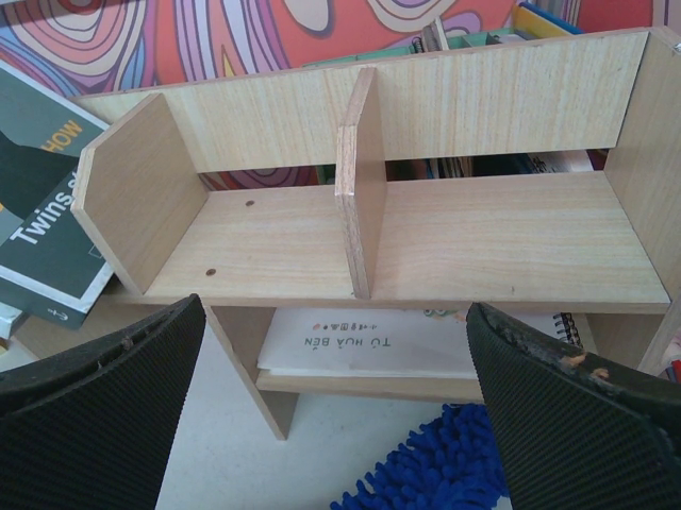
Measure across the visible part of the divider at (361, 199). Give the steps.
Real span: about 16.5 cm
Endpoints: (361, 70), (361, 298)
Span in the image = 298 - 70 = 228 px
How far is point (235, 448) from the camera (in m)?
0.491
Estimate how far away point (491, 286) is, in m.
0.281
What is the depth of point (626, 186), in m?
0.308
